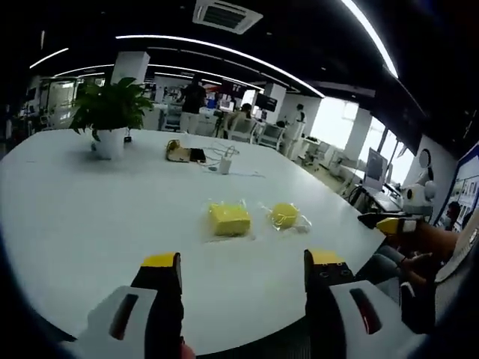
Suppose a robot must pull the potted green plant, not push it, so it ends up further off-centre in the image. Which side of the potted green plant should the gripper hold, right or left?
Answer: left
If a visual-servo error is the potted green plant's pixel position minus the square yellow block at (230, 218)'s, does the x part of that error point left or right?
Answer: left
